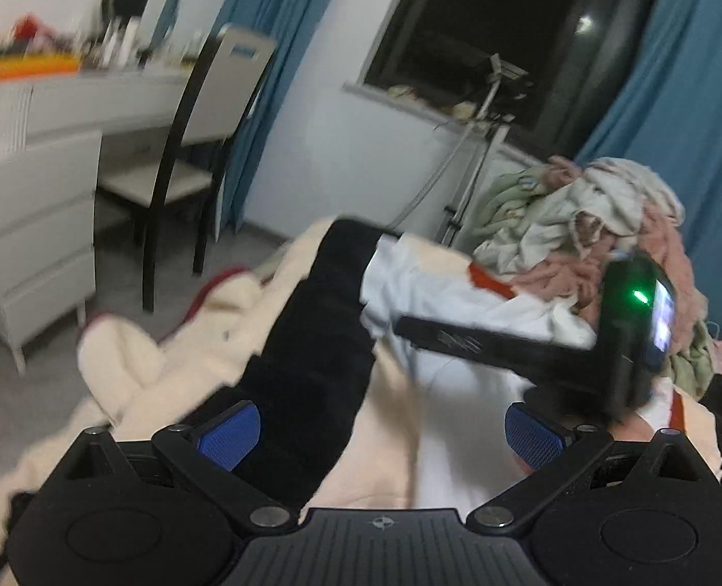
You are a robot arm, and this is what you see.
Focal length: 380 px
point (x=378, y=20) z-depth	1.35 m
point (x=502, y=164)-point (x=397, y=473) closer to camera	Point (x=397, y=473)
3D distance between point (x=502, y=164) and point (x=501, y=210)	0.26 m
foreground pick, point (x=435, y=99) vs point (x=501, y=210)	Point (x=501, y=210)
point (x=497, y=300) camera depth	0.47 m
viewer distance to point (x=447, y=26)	1.38 m
